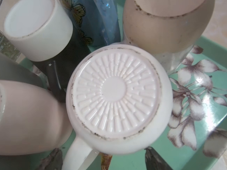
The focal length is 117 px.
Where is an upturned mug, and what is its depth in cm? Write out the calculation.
Pixel: (116, 97)
Opposite edges: (67, 112), (168, 120)
Size in the image = √((168 - 67)² + (120 - 112)²) = 101 px
Real size ≈ 7.6 cm
Distance from the camera = focal length × real size / size in the image = 117 × 7.6 / 101 = 8.8 cm
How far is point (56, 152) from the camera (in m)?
0.09
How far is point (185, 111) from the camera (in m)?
0.16
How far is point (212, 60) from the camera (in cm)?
17.2
